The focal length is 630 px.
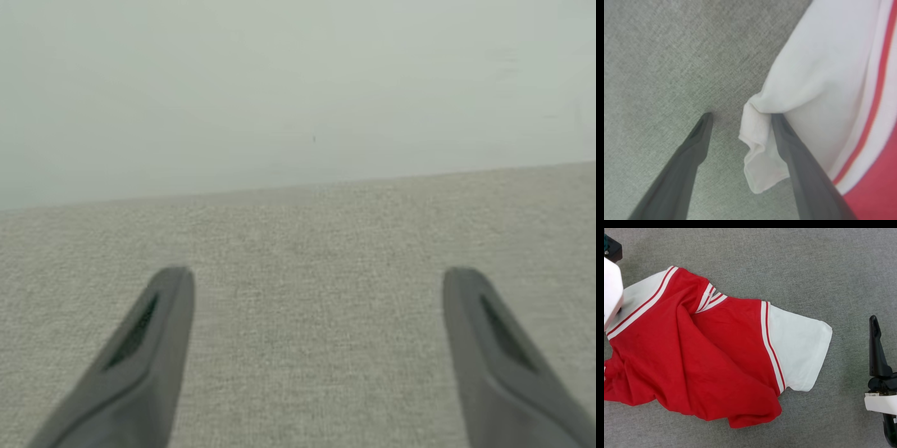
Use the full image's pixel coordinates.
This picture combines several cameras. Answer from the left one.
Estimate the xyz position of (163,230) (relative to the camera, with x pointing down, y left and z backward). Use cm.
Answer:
(0.3, 7.5, -35.4)

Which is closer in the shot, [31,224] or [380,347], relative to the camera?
[380,347]

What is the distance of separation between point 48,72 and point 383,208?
0.33 metres

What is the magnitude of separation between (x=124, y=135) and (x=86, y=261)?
0.25 metres

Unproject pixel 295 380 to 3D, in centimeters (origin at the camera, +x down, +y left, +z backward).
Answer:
(5.8, 0.1, -23.0)

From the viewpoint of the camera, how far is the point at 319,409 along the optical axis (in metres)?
0.22

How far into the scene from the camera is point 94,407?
0.08 meters

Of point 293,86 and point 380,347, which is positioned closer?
point 380,347

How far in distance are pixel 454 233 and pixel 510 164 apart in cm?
27.3

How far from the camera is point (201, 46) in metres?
0.52

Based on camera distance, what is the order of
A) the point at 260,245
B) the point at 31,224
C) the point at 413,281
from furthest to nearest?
the point at 31,224, the point at 260,245, the point at 413,281

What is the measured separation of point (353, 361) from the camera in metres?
0.24

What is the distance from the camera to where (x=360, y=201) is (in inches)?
14.54

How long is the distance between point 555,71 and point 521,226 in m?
0.26

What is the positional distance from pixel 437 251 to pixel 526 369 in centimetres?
22.3

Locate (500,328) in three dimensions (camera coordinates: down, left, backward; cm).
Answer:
(1.5, -2.9, -9.0)

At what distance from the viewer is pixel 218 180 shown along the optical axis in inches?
22.42

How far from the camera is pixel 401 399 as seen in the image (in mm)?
218

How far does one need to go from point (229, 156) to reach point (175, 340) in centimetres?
47.6

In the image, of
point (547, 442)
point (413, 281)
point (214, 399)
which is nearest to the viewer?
point (547, 442)

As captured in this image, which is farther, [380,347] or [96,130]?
[96,130]

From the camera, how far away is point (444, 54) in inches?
20.40

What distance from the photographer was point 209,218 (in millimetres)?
362
